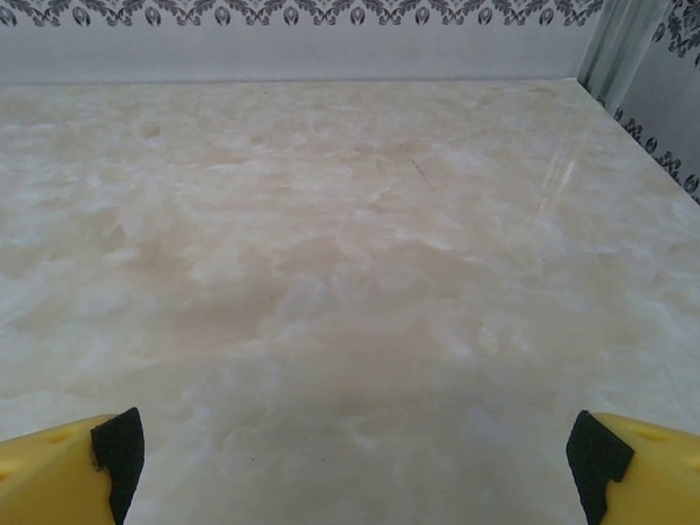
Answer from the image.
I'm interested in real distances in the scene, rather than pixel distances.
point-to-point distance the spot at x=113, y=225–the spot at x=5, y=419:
11.8 centimeters.
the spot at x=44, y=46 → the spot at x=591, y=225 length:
46.9 centimeters.
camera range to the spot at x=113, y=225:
25.9 centimeters.
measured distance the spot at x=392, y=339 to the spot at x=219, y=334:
8.1 centimeters.
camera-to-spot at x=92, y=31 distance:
39.0 centimeters.
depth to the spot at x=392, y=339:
20.9 centimeters.
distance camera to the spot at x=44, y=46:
39.5 centimeters.
